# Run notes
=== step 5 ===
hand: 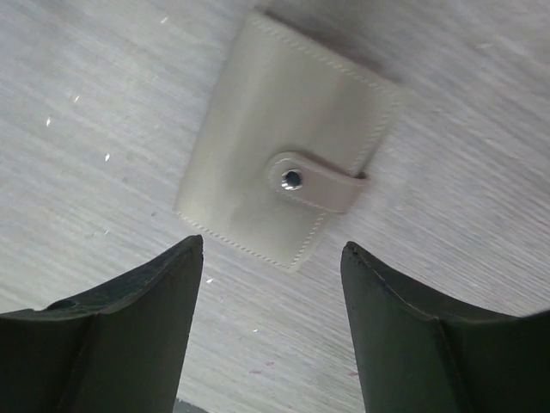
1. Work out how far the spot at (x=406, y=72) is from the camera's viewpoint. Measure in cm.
roughly 15 cm
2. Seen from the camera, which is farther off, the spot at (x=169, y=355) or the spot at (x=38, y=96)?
the spot at (x=38, y=96)
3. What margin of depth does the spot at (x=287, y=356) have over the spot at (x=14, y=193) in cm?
roughly 4 cm
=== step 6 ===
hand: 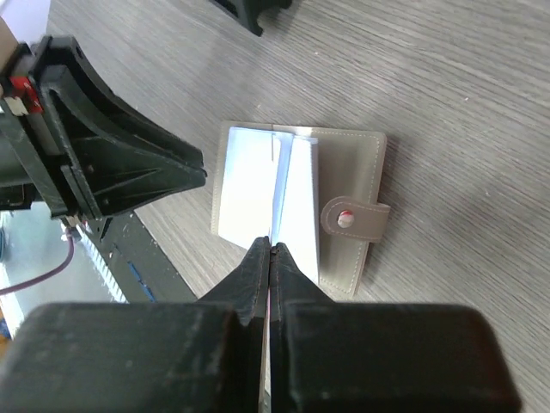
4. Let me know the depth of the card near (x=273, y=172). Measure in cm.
roughly 25 cm
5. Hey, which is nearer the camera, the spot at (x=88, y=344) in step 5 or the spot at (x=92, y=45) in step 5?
the spot at (x=88, y=344) in step 5
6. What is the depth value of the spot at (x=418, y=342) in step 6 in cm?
roughly 3 cm
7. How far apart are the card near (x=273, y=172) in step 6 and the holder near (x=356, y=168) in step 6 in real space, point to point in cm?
roughly 6 cm
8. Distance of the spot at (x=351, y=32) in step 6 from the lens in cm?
roughly 22 cm
